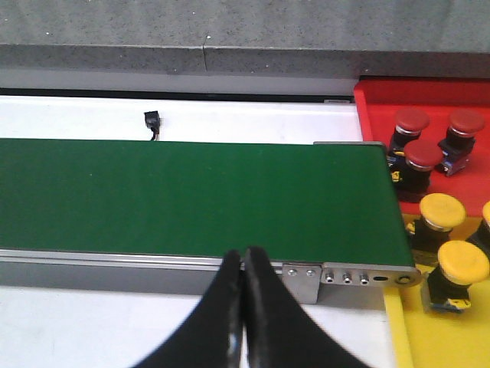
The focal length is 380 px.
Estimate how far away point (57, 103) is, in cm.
62.1
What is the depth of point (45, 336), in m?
0.36
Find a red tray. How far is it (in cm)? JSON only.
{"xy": [380, 97], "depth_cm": 56.1}
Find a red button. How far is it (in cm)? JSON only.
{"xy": [423, 152], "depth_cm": 38.8}
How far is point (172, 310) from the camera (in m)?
0.37
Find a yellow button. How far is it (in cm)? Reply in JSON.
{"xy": [465, 264], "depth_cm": 30.2}
